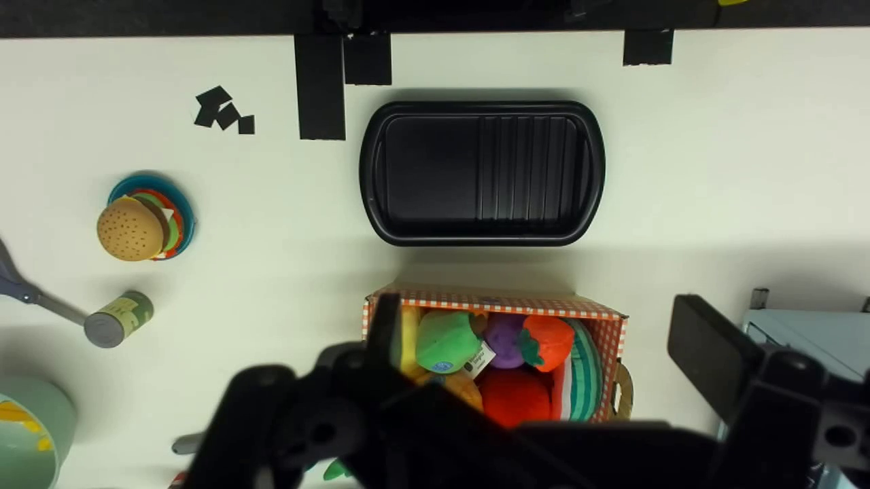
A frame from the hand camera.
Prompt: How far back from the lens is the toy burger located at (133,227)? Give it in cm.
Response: About 51.2 cm

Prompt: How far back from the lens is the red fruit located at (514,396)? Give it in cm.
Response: About 52.1 cm

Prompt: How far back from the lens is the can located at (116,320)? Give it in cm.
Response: About 54.8 cm

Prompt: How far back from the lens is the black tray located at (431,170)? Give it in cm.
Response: About 54.3 cm

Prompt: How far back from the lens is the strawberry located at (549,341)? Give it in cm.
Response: About 47.4 cm

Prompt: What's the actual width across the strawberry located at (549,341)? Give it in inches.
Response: About 2.0 in

